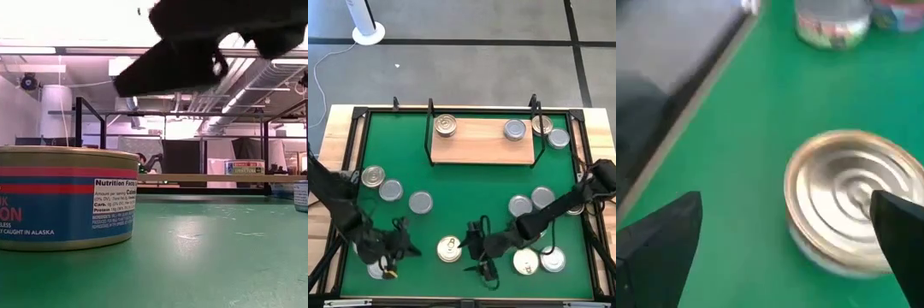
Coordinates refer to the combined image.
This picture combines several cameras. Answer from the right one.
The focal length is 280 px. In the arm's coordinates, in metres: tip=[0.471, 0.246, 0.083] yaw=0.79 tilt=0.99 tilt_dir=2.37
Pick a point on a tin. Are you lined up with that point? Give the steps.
Tin: pixel (860, 192)
Spot straight below the gripper: (778, 259)
Offset right in the image ≈ 0.045 m
Offset up in the image ≈ 0.025 m
Image right, in the arm's axes = (cos(yaw), sin(yaw)) = (cos(0.79), sin(0.79)) = (0.704, 0.710)
Image up, in the arm's axes = (-sin(yaw), cos(yaw)) = (-0.710, 0.704)
Move = offset right × image right + offset up × image up = 0.045 × (0.704, 0.710) + 0.025 × (-0.710, 0.704) = (0.014, 0.050) m
Target = tip + move = (0.471, 0.246) + (0.014, 0.050) = (0.485, 0.296) m
Length of the move = √(0.014² + 0.050²) = 0.052 m
Lined up (within 0.02 m)? 0.052 ≥ 0.02, so no
